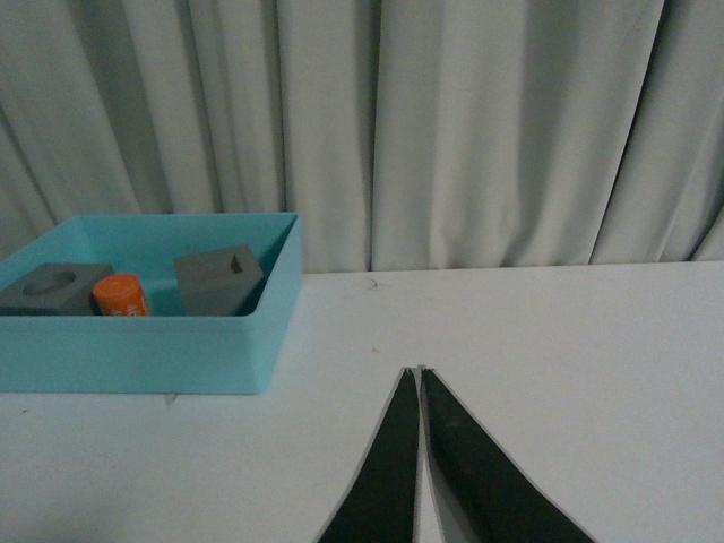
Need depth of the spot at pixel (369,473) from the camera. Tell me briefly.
About 68 mm from the camera.
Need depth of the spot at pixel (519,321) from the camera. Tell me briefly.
About 547 mm from the camera.
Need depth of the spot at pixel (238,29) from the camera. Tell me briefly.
About 468 mm from the camera.
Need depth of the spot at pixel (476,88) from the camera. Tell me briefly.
About 522 mm from the camera.
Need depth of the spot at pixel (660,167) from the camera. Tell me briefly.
About 554 mm from the camera.
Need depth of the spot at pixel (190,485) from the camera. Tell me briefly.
About 368 mm from the camera.
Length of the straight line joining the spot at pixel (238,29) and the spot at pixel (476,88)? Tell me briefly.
Approximately 272 mm.
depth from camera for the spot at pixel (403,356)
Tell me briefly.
Roughly 499 mm.
